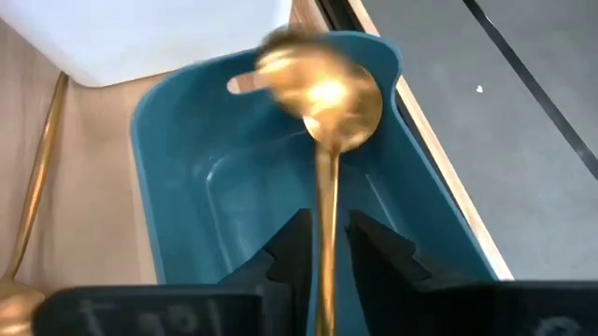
<question>Distance, please: fingertips to the gold spoon seen at column 321, row 93. No need to be exact.</question>
<answer>70 mm.</answer>
<question>gripper has to go right for the teal bin seen at column 187, row 187?</question>
<answer>No.</answer>
<question>What's the forward offset of the teal bin seen at column 187, row 187 from the fingertips along the tool axis? No need to be exact.</question>
<answer>61 mm.</answer>
